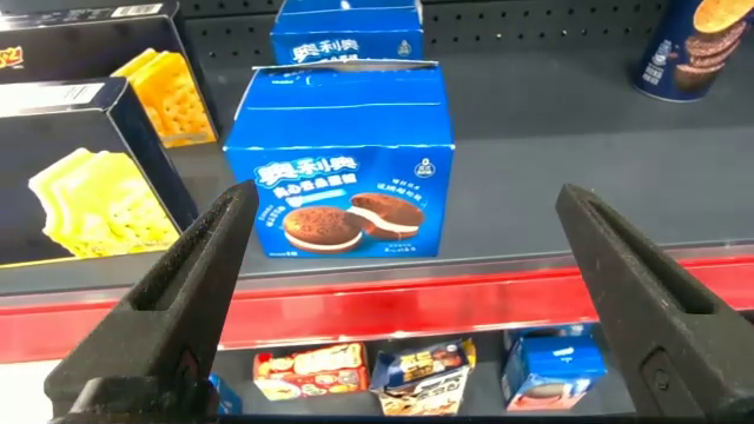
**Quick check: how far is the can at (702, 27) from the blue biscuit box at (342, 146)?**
13.1 in

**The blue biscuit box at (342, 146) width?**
4.2 in

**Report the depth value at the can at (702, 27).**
12.2 in

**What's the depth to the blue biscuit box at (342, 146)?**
7.0 in

